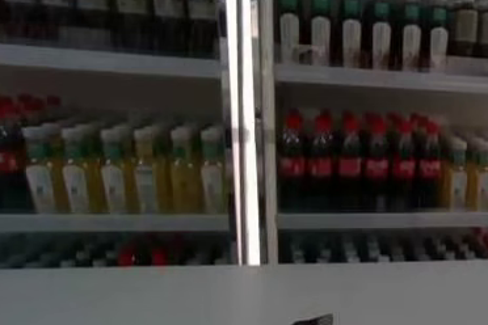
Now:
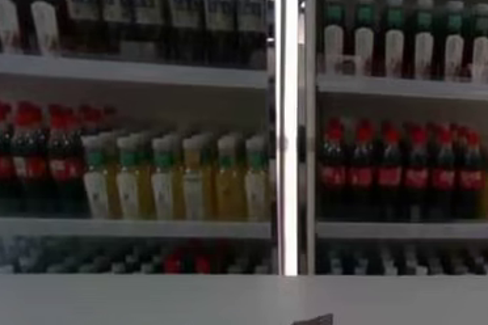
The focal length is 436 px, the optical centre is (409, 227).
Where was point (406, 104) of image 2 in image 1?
[366, 94]
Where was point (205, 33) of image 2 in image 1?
[154, 20]
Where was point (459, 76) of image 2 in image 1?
[418, 66]
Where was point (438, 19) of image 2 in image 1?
[396, 8]
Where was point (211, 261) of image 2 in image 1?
[169, 254]
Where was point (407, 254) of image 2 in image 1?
[369, 244]
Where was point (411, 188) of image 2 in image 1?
[371, 178]
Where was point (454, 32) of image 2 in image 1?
[412, 22]
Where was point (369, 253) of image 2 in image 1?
[331, 244]
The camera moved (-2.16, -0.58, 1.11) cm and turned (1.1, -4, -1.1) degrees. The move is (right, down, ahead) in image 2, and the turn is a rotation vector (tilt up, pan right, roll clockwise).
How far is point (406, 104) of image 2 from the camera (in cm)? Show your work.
Same point in image 1: (366, 94)
Lens distortion: small
Corrected for the turn = (366, 94) rotated by (-1.1, 4, 1.1) degrees = (399, 103)
Disparity in x = 399 − 406 = -7 px, too small to triangulate
Estimated depth ≈ 139.5 cm
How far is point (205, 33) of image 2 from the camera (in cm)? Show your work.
Same point in image 1: (154, 20)
Lens distortion: small
Corrected for the turn = (154, 20) rotated by (-1.1, 4, 1.1) degrees = (199, 33)
Disparity in x = 199 − 205 = -6 px, too small to triangulate
Estimated depth ≈ 101.7 cm
